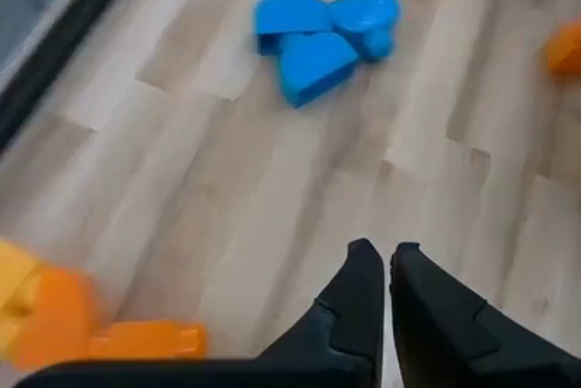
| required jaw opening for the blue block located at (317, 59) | 64 millimeters |
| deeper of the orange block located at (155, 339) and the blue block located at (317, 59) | The blue block |
